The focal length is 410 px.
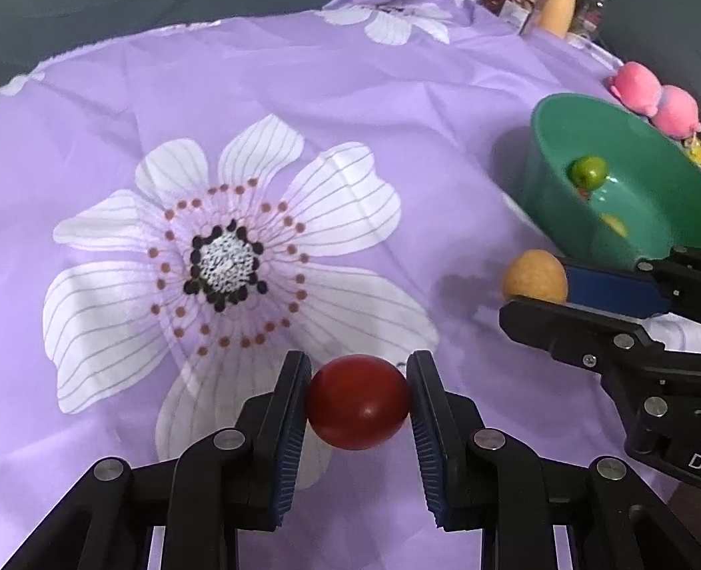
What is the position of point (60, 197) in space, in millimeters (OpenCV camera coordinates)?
(-210, -59, 239)

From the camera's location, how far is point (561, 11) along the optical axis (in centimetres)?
58.4

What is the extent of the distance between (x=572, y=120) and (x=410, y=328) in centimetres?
24.3

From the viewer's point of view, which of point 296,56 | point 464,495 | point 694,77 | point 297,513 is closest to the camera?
point 464,495

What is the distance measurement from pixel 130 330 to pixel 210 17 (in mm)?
458

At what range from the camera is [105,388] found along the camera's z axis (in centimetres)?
16.3

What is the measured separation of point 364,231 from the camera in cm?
25.1

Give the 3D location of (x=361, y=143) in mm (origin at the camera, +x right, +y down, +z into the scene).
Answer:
(7, -97, 272)

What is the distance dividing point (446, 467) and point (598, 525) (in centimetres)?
3.2

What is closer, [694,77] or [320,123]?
[320,123]

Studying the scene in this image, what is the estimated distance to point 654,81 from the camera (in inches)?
18.34

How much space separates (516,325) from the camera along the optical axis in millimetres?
134

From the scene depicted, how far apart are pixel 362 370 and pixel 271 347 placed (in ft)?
0.383

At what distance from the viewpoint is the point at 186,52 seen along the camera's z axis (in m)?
0.363

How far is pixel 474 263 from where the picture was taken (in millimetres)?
248

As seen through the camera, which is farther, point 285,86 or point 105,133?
point 285,86

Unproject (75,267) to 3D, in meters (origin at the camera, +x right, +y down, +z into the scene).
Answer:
(-0.153, -0.007, 0.192)

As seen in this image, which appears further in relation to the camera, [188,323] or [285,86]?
[285,86]

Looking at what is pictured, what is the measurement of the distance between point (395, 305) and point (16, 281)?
23.7 centimetres

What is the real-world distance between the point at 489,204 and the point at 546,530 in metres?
0.237

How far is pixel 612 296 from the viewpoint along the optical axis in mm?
136

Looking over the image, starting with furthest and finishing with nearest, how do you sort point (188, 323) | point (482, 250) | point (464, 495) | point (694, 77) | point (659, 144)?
1. point (694, 77)
2. point (659, 144)
3. point (482, 250)
4. point (188, 323)
5. point (464, 495)

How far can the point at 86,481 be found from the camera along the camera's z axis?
62 mm
